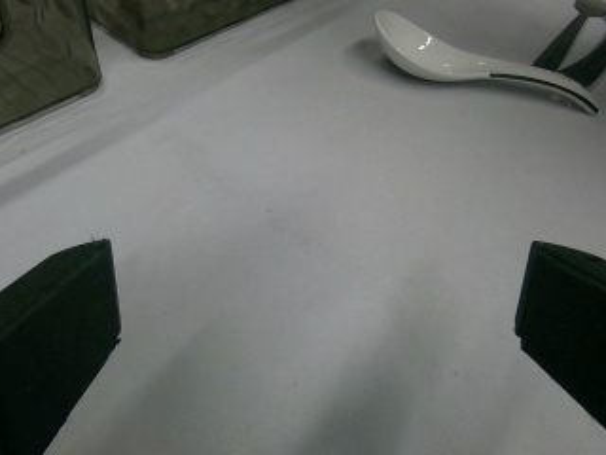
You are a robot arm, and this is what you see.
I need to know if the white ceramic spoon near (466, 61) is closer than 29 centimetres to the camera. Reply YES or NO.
YES
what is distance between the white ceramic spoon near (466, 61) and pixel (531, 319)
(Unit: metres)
approx. 0.183 metres
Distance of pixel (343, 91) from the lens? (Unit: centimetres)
approx. 20.9 centimetres
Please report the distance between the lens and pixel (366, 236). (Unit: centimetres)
approx. 15.6 centimetres
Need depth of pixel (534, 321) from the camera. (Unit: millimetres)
approx. 81 millimetres
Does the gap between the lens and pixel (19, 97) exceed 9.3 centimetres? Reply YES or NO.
YES
